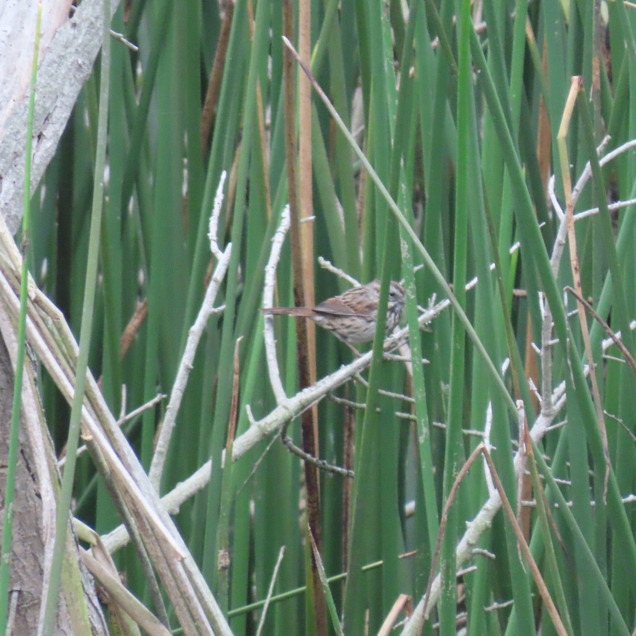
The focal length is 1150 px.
What's the span of the small brown bird at (351, 312) along its longest direction, in centimetres? Return JSON.
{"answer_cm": 14}

Edge to edge, how wide is the small brown bird at (351, 312), in centimetres? Return JSON.
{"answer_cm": 5}

Camera-to-small brown bird at (351, 312) range, in centimetres? Return JSON.
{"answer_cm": 119}

